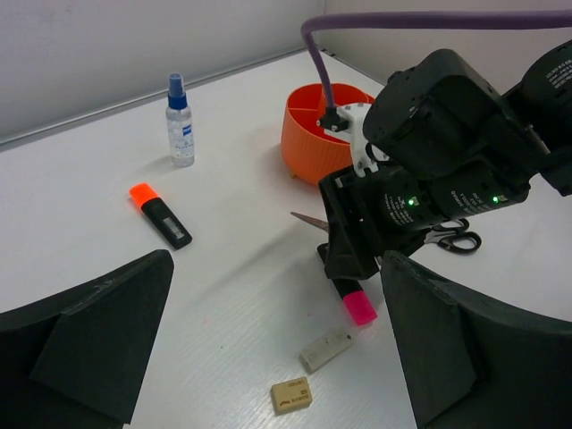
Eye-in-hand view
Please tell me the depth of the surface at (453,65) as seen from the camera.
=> About 192mm from the camera.
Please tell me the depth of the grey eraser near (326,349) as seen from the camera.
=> About 338mm from the camera.
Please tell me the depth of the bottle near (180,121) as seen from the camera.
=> About 433mm from the camera.
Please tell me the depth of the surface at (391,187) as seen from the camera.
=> About 290mm from the camera.
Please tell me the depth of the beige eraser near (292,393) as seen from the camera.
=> About 307mm from the camera.
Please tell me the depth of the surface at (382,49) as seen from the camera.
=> About 797mm from the camera.
